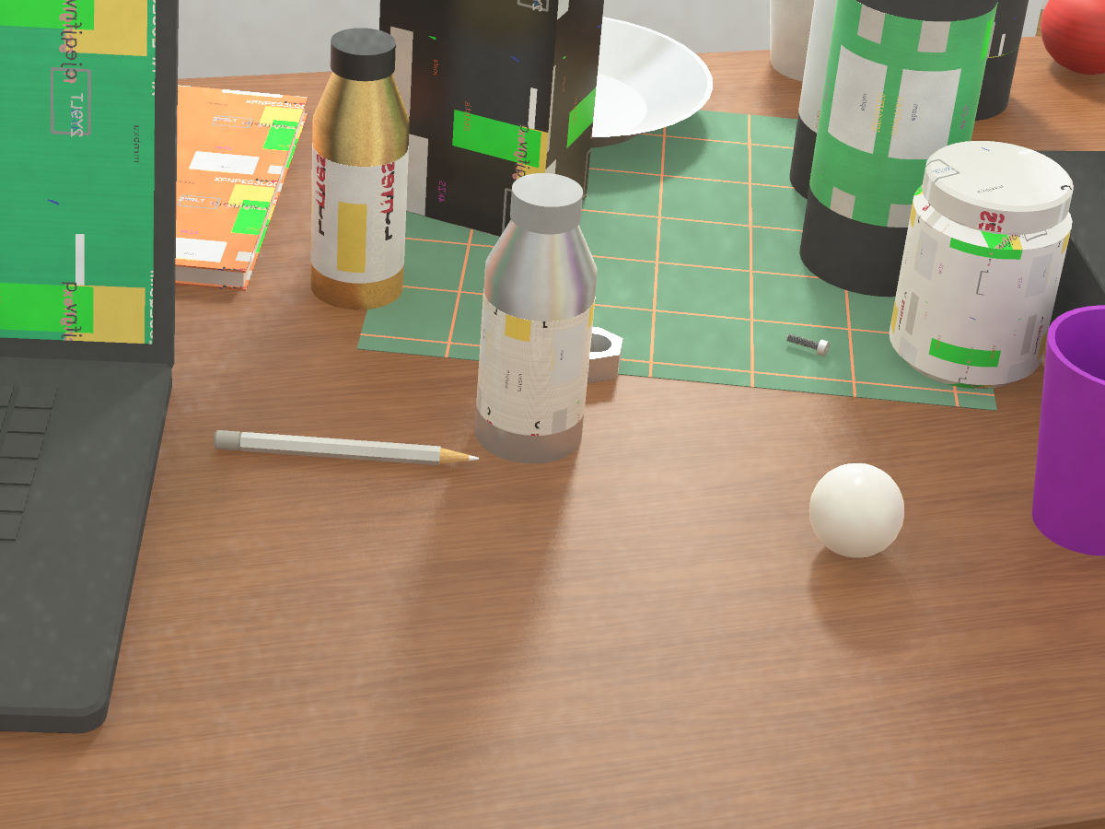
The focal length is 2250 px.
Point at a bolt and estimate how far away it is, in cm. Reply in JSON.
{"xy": [809, 344], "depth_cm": 108.6}
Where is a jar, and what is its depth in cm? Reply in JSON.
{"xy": [982, 263], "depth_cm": 102.8}
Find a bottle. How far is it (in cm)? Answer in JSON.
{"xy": [536, 325], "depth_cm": 95.4}
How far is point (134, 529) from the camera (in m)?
0.915
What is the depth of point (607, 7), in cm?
173.8
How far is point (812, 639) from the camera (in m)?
0.905
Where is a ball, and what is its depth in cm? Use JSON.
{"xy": [856, 510], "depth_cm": 92.7}
